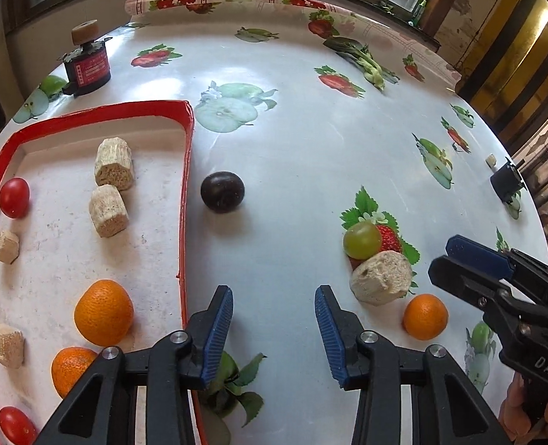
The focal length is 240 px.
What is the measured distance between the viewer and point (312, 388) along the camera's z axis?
0.381 ft

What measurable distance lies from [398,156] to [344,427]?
26.4cm

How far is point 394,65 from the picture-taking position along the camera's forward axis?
1.428ft

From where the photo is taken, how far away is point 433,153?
27.1 cm

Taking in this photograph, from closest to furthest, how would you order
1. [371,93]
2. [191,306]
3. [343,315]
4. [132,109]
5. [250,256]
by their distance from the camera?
1. [343,315]
2. [191,306]
3. [250,256]
4. [132,109]
5. [371,93]

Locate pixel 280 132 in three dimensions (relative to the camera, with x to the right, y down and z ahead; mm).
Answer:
(6, -82, 209)

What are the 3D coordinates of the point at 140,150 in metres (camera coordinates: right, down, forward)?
(-0.106, -0.058, 0.164)

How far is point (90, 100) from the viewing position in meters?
0.19

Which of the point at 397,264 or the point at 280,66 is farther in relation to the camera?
the point at 280,66

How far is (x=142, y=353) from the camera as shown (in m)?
0.07

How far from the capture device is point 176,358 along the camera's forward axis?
6.4 cm

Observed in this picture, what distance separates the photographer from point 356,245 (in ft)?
0.49

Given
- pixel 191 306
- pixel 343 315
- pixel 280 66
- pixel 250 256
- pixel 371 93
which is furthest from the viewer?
pixel 371 93

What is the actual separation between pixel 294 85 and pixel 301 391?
0.997 feet

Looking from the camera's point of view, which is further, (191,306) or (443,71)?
(443,71)

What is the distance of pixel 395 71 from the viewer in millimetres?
419

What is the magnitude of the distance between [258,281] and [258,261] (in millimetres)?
13

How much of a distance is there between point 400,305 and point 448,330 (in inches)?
2.60

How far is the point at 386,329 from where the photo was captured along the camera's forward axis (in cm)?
14.3

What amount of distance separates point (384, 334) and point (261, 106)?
23.1 cm

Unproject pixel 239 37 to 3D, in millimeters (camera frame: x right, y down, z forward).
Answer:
(-59, -322, 320)

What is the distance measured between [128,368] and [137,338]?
55 mm

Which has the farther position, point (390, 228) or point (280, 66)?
point (280, 66)
